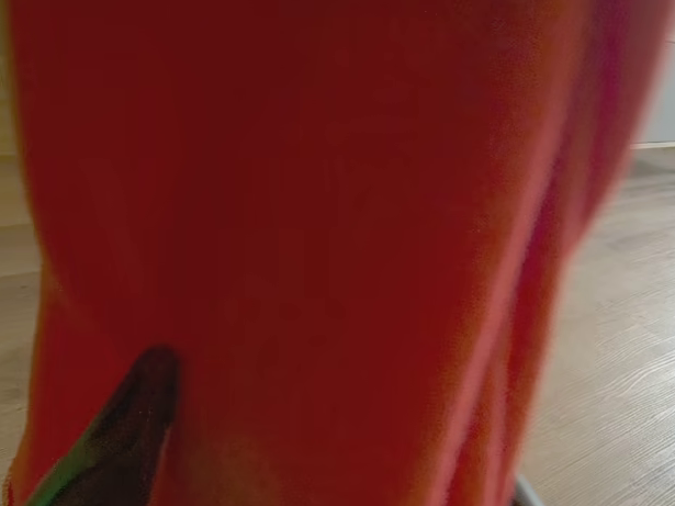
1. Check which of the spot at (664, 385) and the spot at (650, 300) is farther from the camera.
spot at (650, 300)
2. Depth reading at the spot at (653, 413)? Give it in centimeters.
98.7
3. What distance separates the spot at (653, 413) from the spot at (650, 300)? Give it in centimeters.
44.9
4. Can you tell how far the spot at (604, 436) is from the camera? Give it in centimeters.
90.6
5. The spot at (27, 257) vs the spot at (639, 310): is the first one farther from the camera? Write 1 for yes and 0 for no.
0
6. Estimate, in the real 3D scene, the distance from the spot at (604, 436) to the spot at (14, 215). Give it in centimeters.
121.9
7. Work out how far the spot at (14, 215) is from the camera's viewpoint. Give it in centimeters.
112.4
